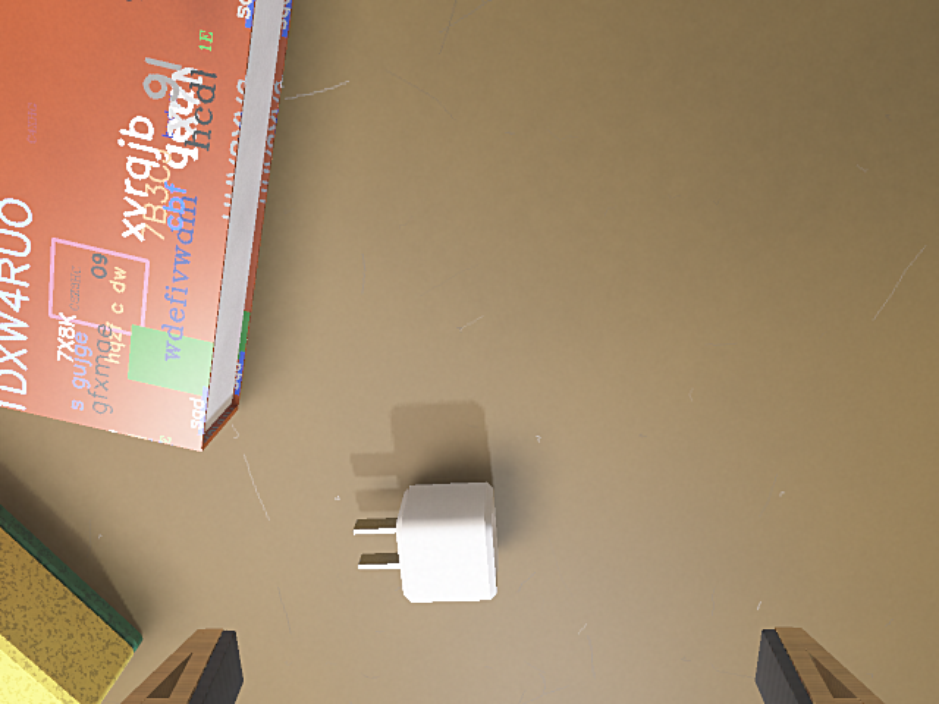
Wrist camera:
the plug near (440, 543) or the spot at (84, 345) closer to end-of-arm tool ... The plug near (440, 543)
pre-approach TCP alignment for the spot at (374, 160) ... Left 34 mm; up 70 mm
fingertip-to-spot at (113, 129) lateral offset ... Left 93 mm
Vertical direction from the gripper axis to the spot at (113, 129) in wrist view ... Up
remaining stroke from fingertips to the spot at (113, 129) ... 86 mm
